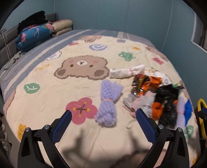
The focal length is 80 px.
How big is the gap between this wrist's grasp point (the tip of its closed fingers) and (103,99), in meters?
0.057

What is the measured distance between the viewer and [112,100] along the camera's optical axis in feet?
0.647

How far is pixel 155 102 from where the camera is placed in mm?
193

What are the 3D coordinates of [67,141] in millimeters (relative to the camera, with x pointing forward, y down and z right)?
(131, 115, -79)

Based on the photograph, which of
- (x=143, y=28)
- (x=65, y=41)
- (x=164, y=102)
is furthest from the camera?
(x=143, y=28)

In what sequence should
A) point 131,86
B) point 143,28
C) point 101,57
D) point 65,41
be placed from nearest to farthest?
point 131,86
point 101,57
point 65,41
point 143,28

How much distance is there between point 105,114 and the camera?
156 millimetres

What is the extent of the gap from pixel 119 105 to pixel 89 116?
0.280 ft

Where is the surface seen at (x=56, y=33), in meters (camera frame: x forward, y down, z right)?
(1.011, -1.005, -0.848)

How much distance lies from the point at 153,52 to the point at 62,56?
2.069 ft

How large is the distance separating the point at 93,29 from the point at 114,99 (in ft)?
5.839

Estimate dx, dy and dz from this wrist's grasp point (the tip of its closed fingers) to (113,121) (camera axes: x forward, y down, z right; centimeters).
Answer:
(2.7, 3.7, 2.1)

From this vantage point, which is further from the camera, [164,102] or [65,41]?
[65,41]

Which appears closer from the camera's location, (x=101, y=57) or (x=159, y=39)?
(x=101, y=57)

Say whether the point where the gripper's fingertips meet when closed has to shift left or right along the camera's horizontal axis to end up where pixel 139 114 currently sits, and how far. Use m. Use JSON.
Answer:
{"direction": "right", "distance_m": 0.052}

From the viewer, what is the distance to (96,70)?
0.311 metres

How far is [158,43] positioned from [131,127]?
178.5 centimetres

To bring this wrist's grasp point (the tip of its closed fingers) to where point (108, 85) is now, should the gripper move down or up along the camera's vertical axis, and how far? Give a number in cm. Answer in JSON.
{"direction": "up", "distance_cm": 4.1}

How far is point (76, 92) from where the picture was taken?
0.234 metres

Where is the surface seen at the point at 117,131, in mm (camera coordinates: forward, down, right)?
(161, 99, 32)

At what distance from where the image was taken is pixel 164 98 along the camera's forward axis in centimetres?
18.8

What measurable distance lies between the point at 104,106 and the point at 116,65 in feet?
0.760

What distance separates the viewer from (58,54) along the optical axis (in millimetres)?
401

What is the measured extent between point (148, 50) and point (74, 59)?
0.534 m

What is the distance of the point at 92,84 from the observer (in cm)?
26.1

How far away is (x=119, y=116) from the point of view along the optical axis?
18.8cm

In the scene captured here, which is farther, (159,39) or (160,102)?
(159,39)
